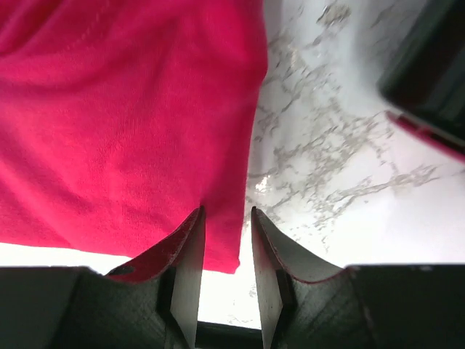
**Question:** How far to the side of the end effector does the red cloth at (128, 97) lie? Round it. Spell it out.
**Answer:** two inches left

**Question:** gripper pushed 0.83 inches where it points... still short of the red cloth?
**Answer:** yes

